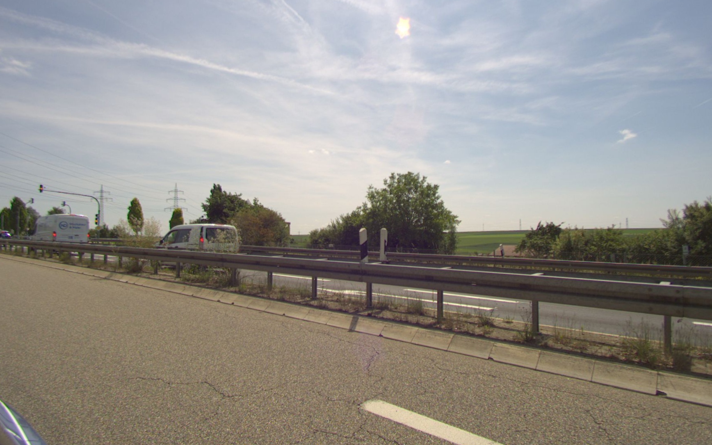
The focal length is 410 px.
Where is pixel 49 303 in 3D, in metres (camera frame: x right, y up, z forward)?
(-5.95, -1.53, 7.72)

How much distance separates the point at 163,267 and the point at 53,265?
6.15m

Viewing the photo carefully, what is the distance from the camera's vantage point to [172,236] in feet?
50.0

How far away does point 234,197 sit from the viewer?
129ft

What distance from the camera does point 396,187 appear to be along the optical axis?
4014 centimetres

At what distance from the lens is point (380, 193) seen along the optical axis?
39.7 m

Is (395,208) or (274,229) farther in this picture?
(395,208)

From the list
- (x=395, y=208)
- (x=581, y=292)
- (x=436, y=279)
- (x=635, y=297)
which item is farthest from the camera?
(x=395, y=208)

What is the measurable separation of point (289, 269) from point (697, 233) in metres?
26.1

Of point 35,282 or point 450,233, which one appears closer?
point 35,282

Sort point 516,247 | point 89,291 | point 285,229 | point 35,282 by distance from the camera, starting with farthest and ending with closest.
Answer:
1. point 516,247
2. point 285,229
3. point 35,282
4. point 89,291

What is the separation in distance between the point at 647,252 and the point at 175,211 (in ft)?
206

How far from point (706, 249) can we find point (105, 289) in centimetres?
2880

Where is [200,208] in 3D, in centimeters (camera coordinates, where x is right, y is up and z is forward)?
(-1500, 137, 3896)

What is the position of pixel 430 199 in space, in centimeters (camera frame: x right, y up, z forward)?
(748, 224, 4163)

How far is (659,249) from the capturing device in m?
25.4

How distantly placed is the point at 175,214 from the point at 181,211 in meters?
1.10

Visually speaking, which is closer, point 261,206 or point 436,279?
point 436,279

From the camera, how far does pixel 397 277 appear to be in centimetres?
617

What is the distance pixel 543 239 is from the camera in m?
44.1

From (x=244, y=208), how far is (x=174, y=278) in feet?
92.0

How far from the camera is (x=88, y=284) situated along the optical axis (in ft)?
34.8

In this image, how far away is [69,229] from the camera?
24.1 m
